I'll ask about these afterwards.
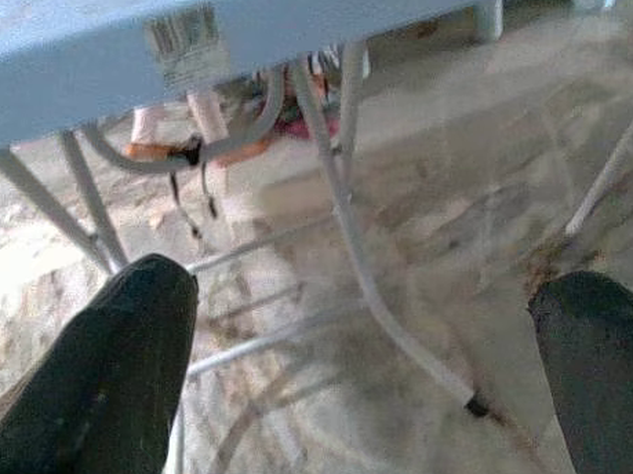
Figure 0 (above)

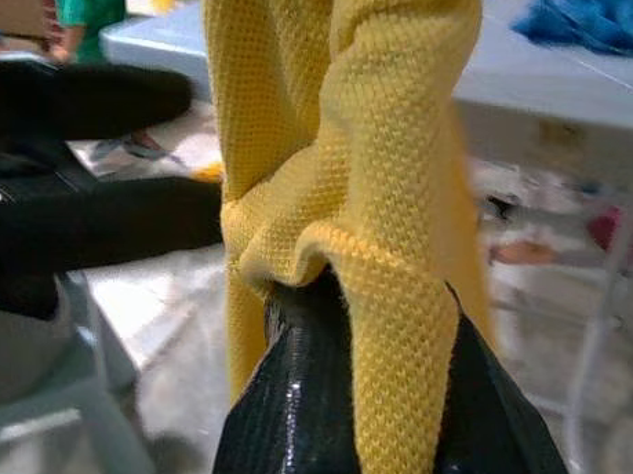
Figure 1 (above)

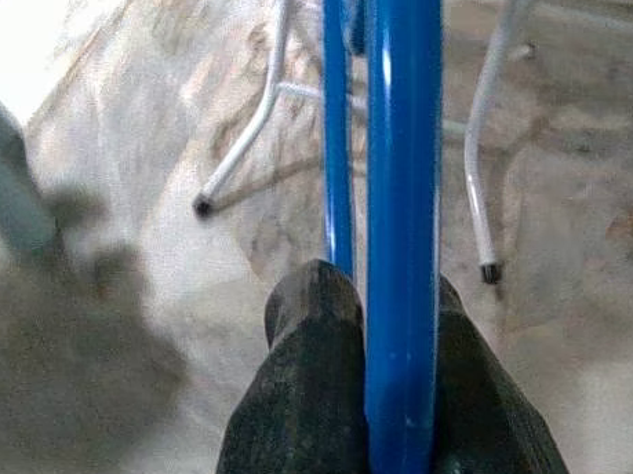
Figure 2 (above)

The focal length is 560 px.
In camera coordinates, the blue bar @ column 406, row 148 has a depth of 0.06 m.
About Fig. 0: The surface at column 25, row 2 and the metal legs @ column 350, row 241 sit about 0.61 m from each other.
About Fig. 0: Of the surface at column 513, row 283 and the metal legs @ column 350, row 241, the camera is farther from the surface at column 513, row 283.
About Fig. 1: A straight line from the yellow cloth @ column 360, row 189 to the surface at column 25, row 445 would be 1.14 m long.
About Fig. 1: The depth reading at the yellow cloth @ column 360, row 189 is 0.06 m.
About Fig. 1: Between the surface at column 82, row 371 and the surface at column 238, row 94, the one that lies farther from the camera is the surface at column 82, row 371.
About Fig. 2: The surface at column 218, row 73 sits 1.13 m from the camera.
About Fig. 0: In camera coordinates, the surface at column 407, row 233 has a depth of 1.17 m.
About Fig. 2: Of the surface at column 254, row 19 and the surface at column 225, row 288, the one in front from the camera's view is the surface at column 225, row 288.
